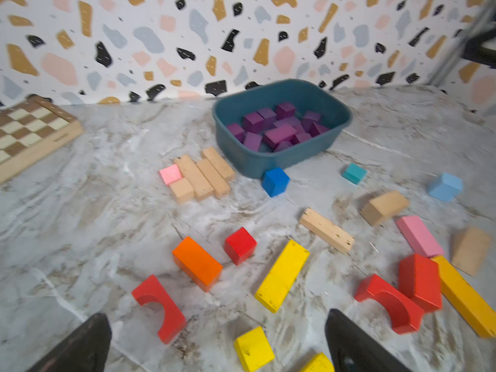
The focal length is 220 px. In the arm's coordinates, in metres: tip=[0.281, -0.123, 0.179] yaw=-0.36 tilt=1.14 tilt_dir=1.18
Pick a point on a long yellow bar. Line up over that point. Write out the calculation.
Long yellow bar: pixel (271, 293)
Spot straight below the gripper: (205, 356)
Error right in the image ≈ 0.074 m
Error up in the image ≈ 0.054 m
Image right, in the arm's axes = (cos(yaw), sin(yaw)) = (cos(-0.36), sin(-0.36)) = (0.936, -0.352)
Image up, in the arm's axes = (-sin(yaw), cos(yaw)) = (0.352, 0.936)
Move = error right × image right + error up × image up = 0.074 × (0.936, -0.352) + 0.054 × (0.352, 0.936) = (0.088, 0.024) m
Goal = tip + move = (0.281, -0.123) + (0.088, 0.024) = (0.369, -0.099) m
Distance to move = √(0.088² + 0.024²) = 0.091 m
Lined up to begin with (within 0.02 m)? 0.091 ≥ 0.02, so no
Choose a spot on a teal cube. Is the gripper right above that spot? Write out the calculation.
Teal cube: pixel (355, 173)
Spot straight below the gripper: (205, 356)
Error right in the image ≈ 0.249 m
Error up in the image ≈ 0.246 m
Image right, in the arm's axes = (cos(yaw), sin(yaw)) = (cos(-0.36), sin(-0.36)) = (0.936, -0.352)
Image up, in the arm's axes = (-sin(yaw), cos(yaw)) = (0.352, 0.936)
Move = error right × image right + error up × image up = 0.249 × (0.936, -0.352) + 0.246 × (0.352, 0.936) = (0.320, 0.143) m
Goal = tip + move = (0.281, -0.123) + (0.320, 0.143) = (0.601, 0.020) m
Distance to move = √(0.320² + 0.143²) = 0.350 m
Lined up (within 0.02 m)? 0.350 ≥ 0.02, so no
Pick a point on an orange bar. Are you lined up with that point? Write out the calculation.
Orange bar: pixel (194, 261)
Spot straight below the gripper: (205, 356)
Error right in the image ≈ -0.016 m
Error up in the image ≈ 0.083 m
Image right, in the arm's axes = (cos(yaw), sin(yaw)) = (cos(-0.36), sin(-0.36)) = (0.936, -0.352)
Image up, in the arm's axes = (-sin(yaw), cos(yaw)) = (0.352, 0.936)
Move = error right × image right + error up × image up = -0.016 × (0.936, -0.352) + 0.083 × (0.352, 0.936) = (0.014, 0.083) m
Goal = tip + move = (0.281, -0.123) + (0.014, 0.083) = (0.295, -0.040) m
Distance to move = √(0.014² + 0.083²) = 0.084 m
Lined up (within 0.02 m)? 0.084 ≥ 0.02, so no
